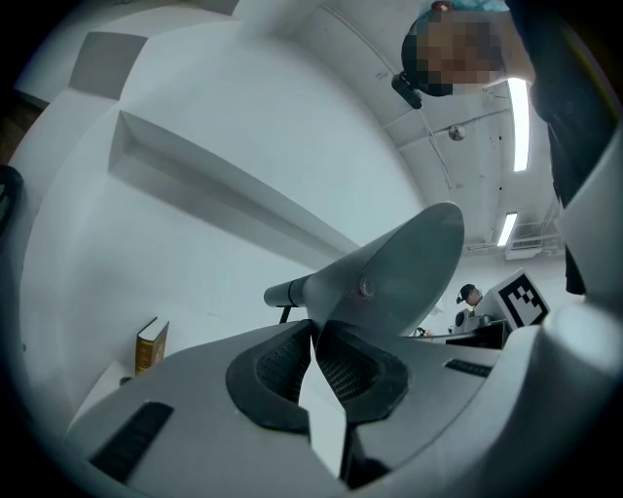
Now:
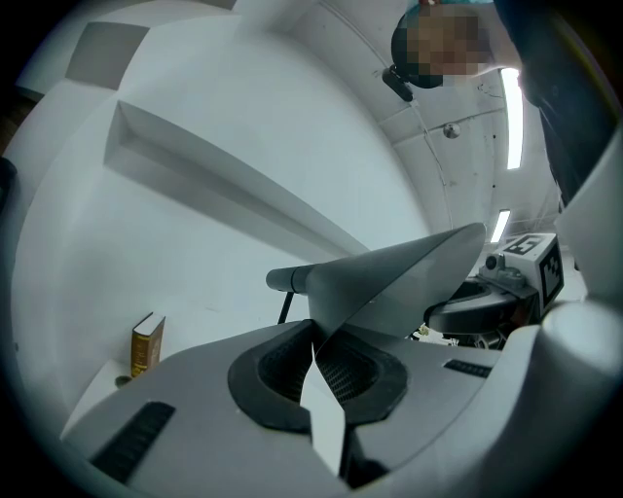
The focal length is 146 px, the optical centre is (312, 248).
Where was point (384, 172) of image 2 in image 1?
[389, 176]
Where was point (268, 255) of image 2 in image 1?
[269, 262]
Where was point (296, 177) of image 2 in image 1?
[297, 185]
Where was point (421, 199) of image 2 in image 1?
[426, 202]
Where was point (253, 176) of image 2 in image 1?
[254, 184]
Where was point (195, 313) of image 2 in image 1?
[197, 318]
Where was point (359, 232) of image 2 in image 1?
[362, 239]
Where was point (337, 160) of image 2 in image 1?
[340, 165]
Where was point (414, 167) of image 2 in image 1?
[419, 170]
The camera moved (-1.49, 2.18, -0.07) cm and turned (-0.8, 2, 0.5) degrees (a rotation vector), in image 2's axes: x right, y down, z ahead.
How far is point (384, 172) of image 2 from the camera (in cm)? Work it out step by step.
Same point in image 1: (389, 176)
Lens distortion: too large to triangulate
Estimated depth ≈ 111.9 cm
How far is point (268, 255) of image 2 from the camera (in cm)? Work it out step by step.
Same point in image 1: (269, 262)
Lens distortion: small
With the camera's turn undone = (269, 262) rotated by (0.8, -2, -0.5) degrees = (264, 260)
Parallax in y = 260 - 255 = 5 px, too small to triangulate
Estimated depth ≈ 57.2 cm
